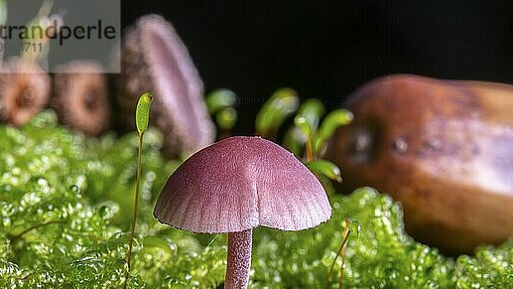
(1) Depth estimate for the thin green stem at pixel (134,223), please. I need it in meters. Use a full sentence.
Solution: From the lens, the thin green stem at pixel (134,223) is about 0.090 m away.
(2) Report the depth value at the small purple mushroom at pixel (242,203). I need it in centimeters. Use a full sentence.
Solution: From the lens, the small purple mushroom at pixel (242,203) is about 7.9 cm away.
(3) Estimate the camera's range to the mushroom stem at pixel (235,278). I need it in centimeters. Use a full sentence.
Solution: Measured from the camera, the mushroom stem at pixel (235,278) is 8.7 cm away.
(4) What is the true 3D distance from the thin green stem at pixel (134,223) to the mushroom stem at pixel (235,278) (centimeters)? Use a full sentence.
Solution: The segment joining the thin green stem at pixel (134,223) and the mushroom stem at pixel (235,278) has a length of 1.1 cm.
